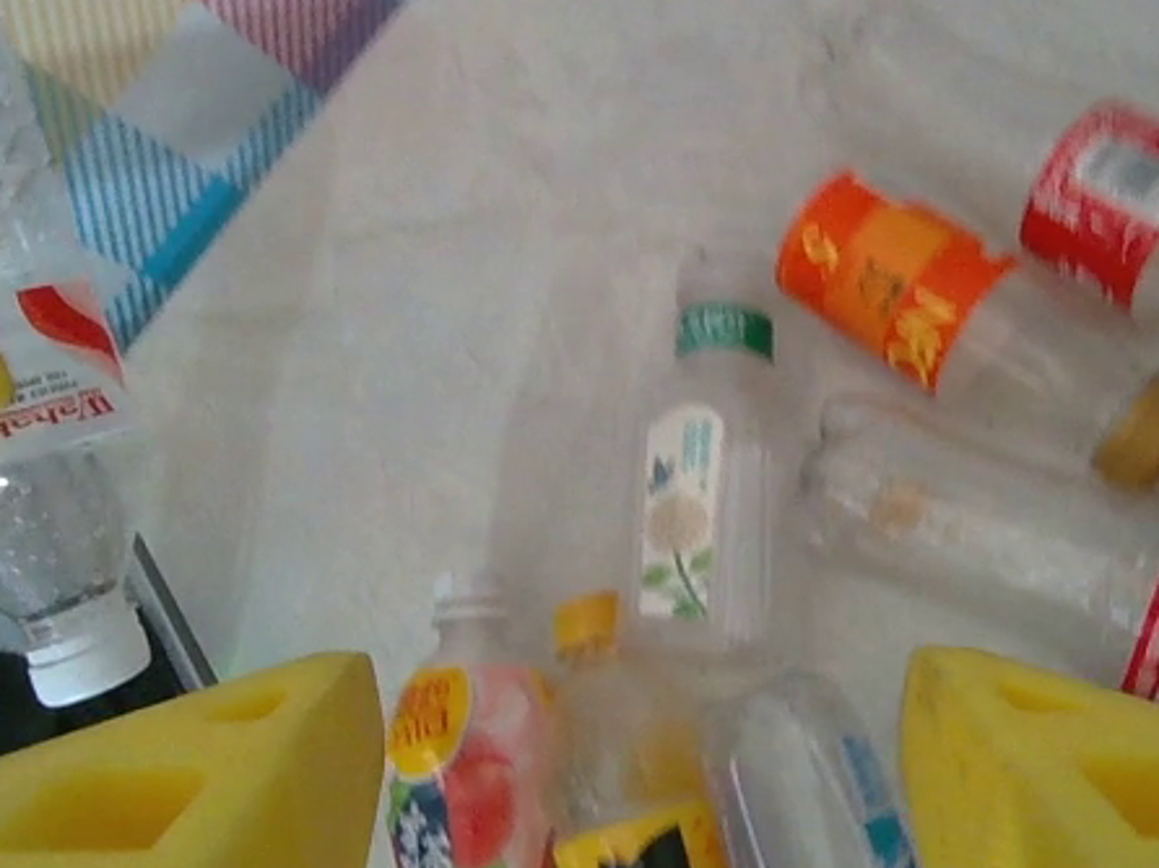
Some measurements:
1. So how long's the small white bottle at (700, 586)?
approximately 154 millimetres
2. How wide does the hand have to open to take the small white bottle at (700, 586)?
approximately 49 millimetres
3. how wide the orange-label bottle at (897, 276) is?
approximately 71 millimetres
4. If I'm looking through this camera, how far away is the small white bottle at (700, 586)?
approximately 353 millimetres
5. Checking: how far is the orange-label bottle at (897, 276) from my camera right now?
approximately 358 millimetres
